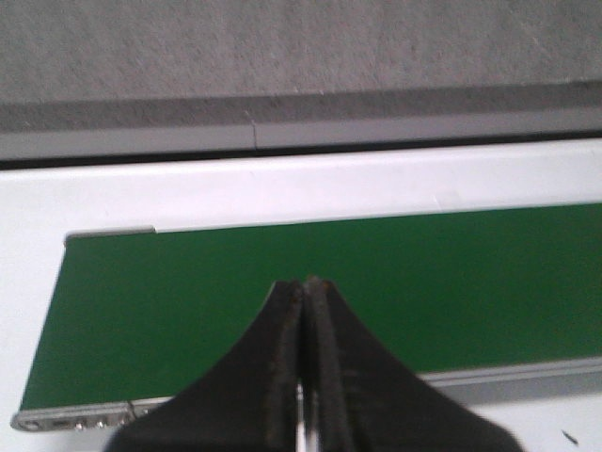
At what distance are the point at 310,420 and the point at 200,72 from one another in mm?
506

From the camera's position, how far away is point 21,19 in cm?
54.9

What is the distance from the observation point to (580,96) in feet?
1.84

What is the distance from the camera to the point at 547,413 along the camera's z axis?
383mm

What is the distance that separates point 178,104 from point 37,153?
0.632 ft

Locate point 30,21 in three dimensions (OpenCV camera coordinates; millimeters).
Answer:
(-321, -218, 550)

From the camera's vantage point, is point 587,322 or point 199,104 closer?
point 587,322

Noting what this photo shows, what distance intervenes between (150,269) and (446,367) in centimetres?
24.6

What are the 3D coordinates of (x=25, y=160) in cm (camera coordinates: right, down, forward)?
(-33.8, -5.4, 57.0)

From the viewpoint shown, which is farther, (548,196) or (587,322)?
(548,196)

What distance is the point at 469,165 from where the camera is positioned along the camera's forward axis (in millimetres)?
590

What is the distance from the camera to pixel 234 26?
0.57 metres

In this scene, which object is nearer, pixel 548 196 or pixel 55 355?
pixel 55 355

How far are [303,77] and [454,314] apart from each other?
1.036 feet

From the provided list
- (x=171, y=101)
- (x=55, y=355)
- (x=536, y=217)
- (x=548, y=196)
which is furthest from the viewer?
(x=548, y=196)

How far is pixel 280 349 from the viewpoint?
82mm

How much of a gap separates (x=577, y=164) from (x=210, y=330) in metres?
0.51

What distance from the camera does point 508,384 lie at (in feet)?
1.31

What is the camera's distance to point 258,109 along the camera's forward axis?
1.745ft

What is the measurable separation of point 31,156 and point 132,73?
16.4 centimetres

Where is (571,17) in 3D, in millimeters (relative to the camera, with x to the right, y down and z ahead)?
(350, -243, 603)

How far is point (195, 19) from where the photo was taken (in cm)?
56.0

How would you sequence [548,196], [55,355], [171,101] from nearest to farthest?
[55,355] < [171,101] < [548,196]
